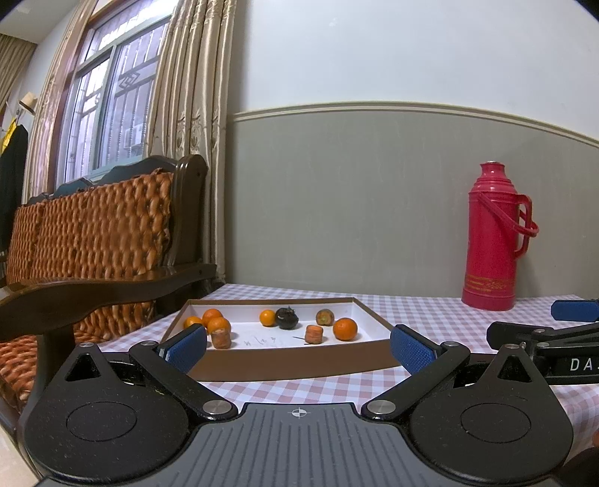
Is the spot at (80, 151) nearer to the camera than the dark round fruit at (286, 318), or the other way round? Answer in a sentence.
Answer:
The dark round fruit at (286, 318) and the spot at (80, 151) differ in depth, and the closer of them is the dark round fruit at (286, 318).
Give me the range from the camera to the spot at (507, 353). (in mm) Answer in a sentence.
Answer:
The spot at (507, 353) appears at a camera distance of 76 mm.
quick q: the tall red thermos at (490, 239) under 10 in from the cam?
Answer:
no
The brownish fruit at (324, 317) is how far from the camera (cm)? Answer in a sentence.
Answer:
In this image, the depth of the brownish fruit at (324, 317) is roughly 50.8 cm.
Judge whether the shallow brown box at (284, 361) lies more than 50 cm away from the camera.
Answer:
no
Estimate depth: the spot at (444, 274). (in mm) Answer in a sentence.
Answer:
The z-distance from the camera to the spot at (444, 274) is 714 mm.
